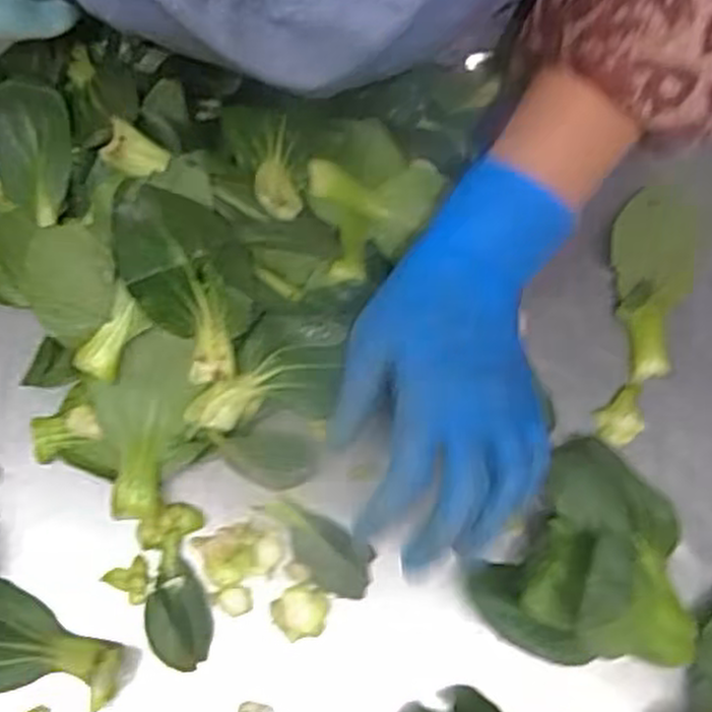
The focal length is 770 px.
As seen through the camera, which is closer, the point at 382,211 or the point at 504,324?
the point at 504,324

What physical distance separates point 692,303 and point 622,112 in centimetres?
14.3

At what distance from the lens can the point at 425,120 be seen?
0.46m

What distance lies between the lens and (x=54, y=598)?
15.06 inches

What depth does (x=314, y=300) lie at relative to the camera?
40.6 centimetres

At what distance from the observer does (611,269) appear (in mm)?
449

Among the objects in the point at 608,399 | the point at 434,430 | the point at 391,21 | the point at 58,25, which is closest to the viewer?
the point at 391,21

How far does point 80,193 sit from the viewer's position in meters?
0.41

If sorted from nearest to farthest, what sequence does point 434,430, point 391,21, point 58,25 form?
1. point 391,21
2. point 434,430
3. point 58,25

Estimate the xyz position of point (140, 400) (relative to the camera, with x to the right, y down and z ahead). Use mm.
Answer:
(-109, 23, 390)

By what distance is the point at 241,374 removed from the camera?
38.4 cm

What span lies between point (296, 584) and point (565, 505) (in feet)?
0.46

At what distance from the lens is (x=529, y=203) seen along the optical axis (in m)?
0.36

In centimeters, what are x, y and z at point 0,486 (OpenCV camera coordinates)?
(-18.5, 6.8, 39.6)

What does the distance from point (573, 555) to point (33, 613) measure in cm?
26.5

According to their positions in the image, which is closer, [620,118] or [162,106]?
[620,118]

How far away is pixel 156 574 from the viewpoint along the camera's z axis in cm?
38.8

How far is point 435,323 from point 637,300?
5.96 inches

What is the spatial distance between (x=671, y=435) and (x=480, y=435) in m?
0.15

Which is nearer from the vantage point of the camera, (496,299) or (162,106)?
(496,299)

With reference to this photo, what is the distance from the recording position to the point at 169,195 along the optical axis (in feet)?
1.23

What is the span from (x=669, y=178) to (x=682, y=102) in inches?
4.83

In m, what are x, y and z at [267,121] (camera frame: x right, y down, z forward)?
(-0.047, -0.124, 0.410)
